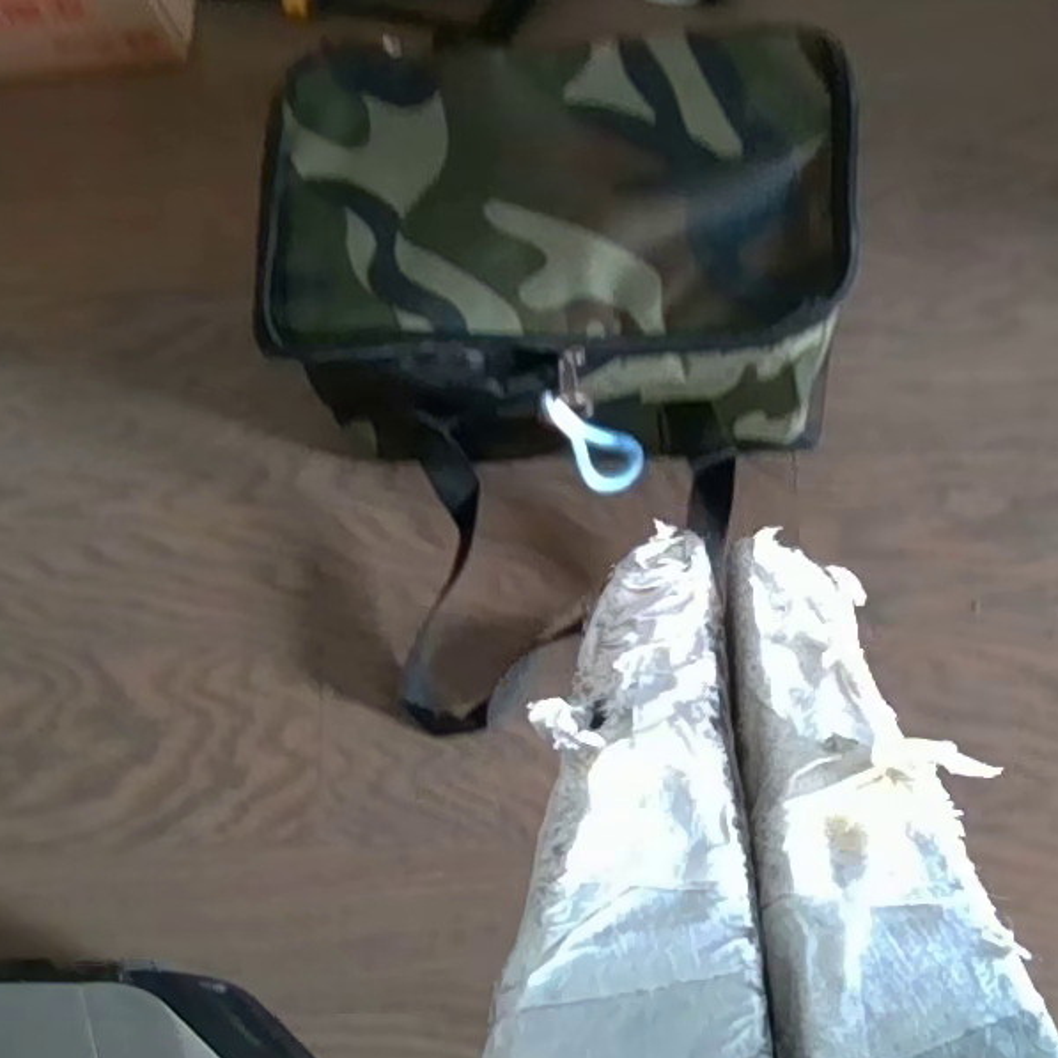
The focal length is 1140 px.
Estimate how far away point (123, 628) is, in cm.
73.6
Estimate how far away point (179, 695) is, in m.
0.72
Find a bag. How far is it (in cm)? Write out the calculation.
Location: (562, 222)
Edges: (314, 391), (827, 364)
Apparent size = √((827 - 314)² + (391 - 364)²) = 514 px
True size ≈ 27.9 cm
Depth = focal length · true size / apparent size = 1140 · 27.9 / 514 = 61.9 cm
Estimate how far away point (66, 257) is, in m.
0.82
